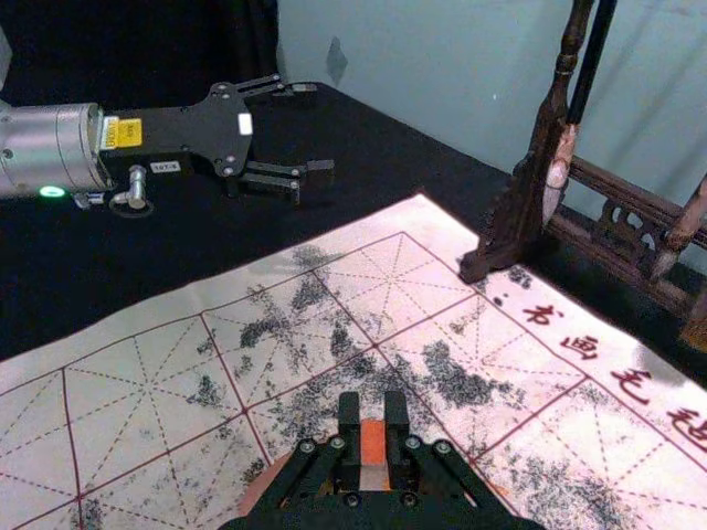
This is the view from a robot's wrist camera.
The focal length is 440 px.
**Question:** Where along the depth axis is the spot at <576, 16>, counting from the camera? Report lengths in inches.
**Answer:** About 10 in from the camera.

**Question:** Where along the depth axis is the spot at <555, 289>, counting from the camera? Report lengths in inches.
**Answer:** About 13 in from the camera.

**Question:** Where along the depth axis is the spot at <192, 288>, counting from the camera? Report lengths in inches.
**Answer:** About 14 in from the camera.

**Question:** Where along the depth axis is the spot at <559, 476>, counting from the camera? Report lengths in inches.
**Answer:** About 9 in from the camera.

